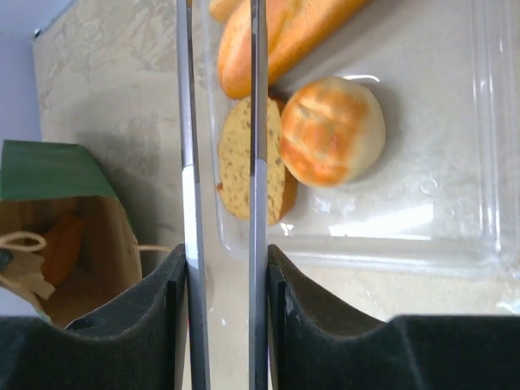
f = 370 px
Q: lateral offset of the bun seen at (332, 122) from the end effector's fingertips. (Unit: mm) Just the number. Count left as positive.
Answer: -70
I want to know the distance between the gripper fingertips and the dark green paper bag seen at (48, 184). (Unit: mm) Just the number.
Answer: 315
how far ahead of the gripper tips is the bun seen at (332, 122) along its axis
(Unit: mm) Just the number.
Answer: 122
distance gripper fingertips→the brown slice seen at (233, 150), in mm? Just the number.
Answer: 205
